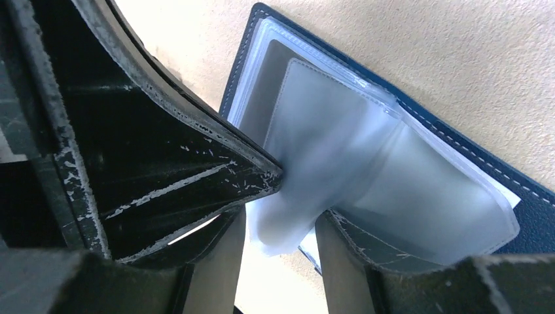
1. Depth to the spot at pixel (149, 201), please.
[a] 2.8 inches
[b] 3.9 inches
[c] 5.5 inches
[b] 3.9 inches
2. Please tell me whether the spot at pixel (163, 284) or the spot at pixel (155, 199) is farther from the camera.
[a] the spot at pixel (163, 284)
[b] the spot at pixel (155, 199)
[b] the spot at pixel (155, 199)
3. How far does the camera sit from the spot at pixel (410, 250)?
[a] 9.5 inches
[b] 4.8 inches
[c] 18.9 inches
[b] 4.8 inches
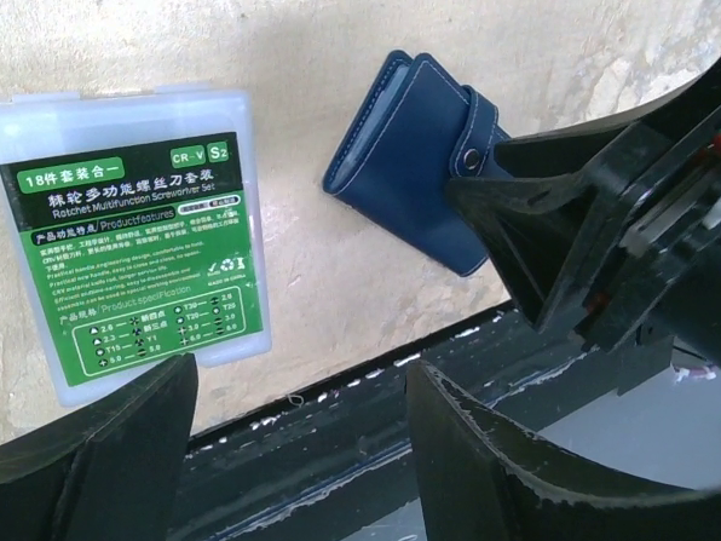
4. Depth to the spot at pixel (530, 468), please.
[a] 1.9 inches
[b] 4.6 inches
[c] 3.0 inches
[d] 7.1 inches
[c] 3.0 inches
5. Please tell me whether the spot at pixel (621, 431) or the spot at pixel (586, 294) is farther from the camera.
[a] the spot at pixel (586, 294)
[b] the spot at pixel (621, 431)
[b] the spot at pixel (621, 431)
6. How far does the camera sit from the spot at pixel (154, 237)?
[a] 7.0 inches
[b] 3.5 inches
[a] 7.0 inches
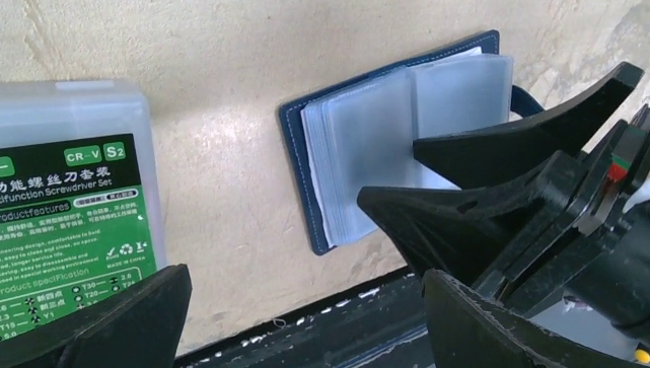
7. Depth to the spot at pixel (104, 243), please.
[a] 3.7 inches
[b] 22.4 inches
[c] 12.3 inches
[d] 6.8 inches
[d] 6.8 inches
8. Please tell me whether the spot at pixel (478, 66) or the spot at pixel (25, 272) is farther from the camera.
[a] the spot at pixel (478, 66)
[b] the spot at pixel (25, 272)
[a] the spot at pixel (478, 66)
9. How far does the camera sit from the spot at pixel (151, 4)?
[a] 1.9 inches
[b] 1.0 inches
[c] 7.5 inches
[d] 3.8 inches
[c] 7.5 inches
